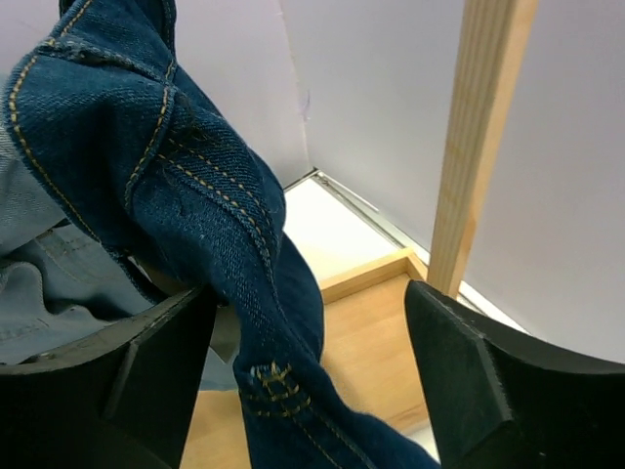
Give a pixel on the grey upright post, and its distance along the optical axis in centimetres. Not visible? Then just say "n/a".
n/a
